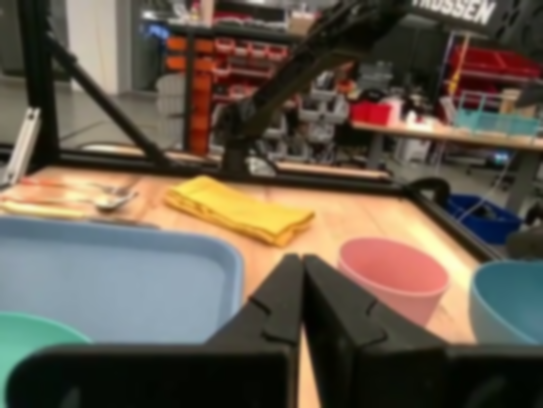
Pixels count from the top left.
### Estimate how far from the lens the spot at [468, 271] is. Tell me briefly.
About 0.51 m.

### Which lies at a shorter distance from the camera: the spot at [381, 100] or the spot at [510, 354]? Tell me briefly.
It's the spot at [510, 354].

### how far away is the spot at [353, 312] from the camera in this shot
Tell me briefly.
The spot at [353, 312] sits about 0.07 m away.

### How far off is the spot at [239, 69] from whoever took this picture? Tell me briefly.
Approximately 2.46 m.

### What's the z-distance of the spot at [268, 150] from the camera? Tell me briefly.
It's roughly 2.53 m from the lens.

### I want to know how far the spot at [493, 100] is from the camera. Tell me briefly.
2.58 m or so.

